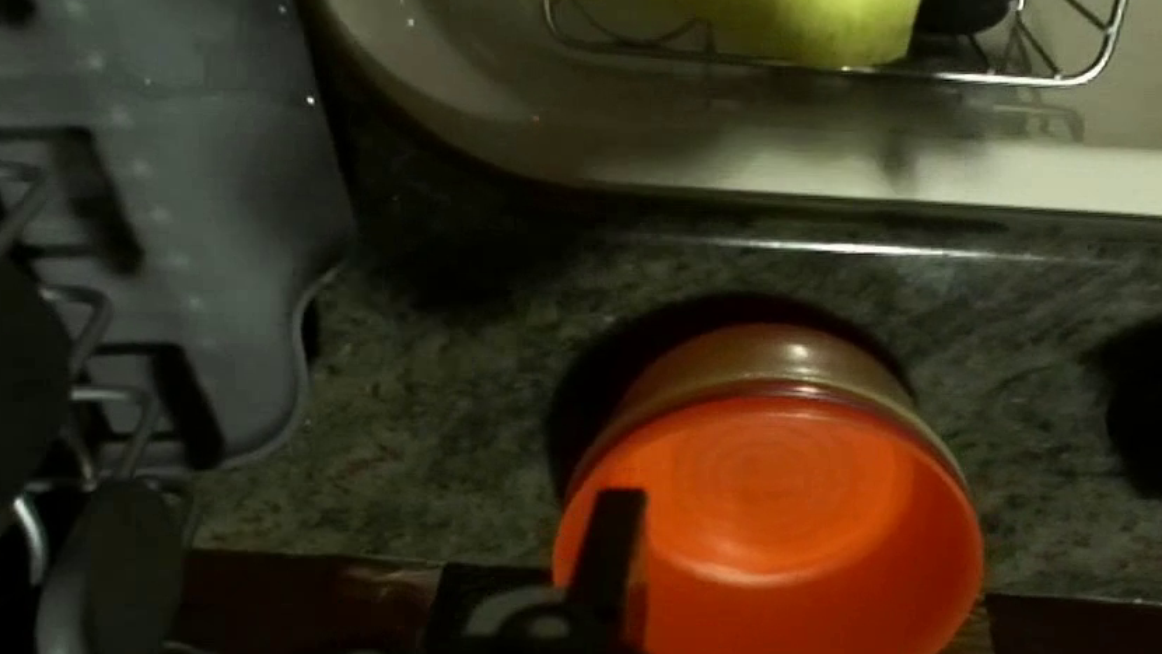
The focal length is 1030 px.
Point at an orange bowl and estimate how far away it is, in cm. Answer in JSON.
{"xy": [814, 548], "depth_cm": 34.6}
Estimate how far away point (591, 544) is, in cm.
13.7
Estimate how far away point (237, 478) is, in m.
0.353
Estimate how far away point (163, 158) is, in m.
0.254
